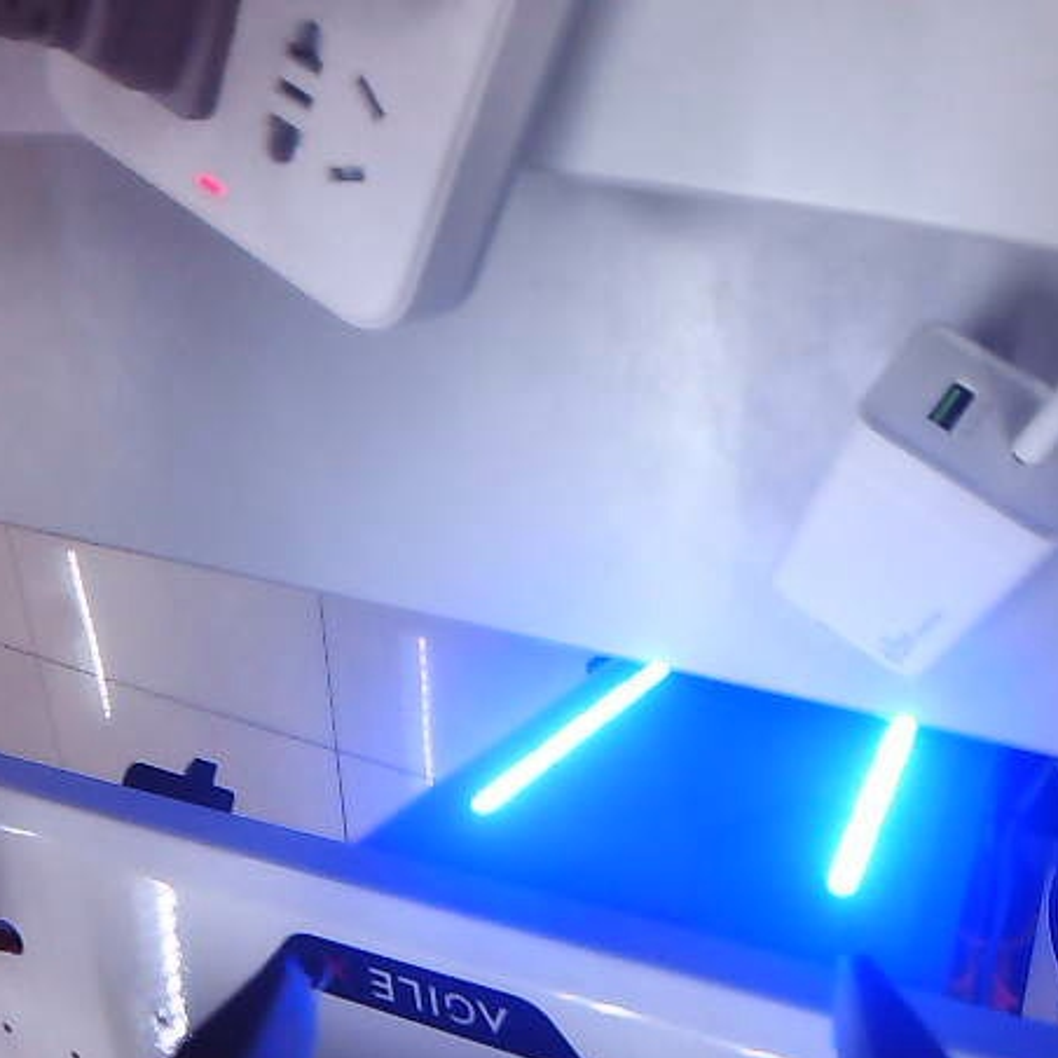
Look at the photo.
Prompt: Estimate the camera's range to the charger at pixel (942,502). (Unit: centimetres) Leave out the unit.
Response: 19.7

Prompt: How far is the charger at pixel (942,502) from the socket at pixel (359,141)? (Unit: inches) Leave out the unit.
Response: 4.8

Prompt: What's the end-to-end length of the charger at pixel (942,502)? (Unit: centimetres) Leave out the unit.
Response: 6.9

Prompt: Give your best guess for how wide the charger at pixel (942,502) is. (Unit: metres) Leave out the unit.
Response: 0.041

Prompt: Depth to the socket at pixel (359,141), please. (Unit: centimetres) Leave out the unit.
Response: 18.8

